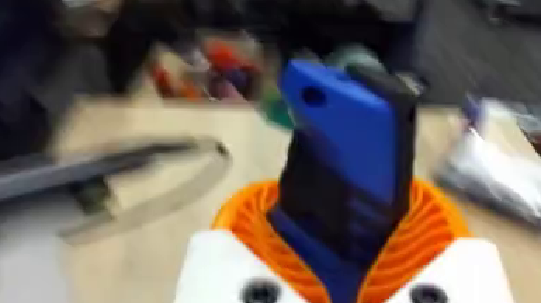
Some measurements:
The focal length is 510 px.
Q: camera to the spot at (222, 9) distance pls
No need to be exact.
A: 198 centimetres
Q: Where along the depth axis is the spot at (27, 284), counting from the camera? No need to be exact.
A: 28 centimetres
Q: How far is the spot at (212, 87) from where the picture was taken? No need to be exact.
A: 107 centimetres
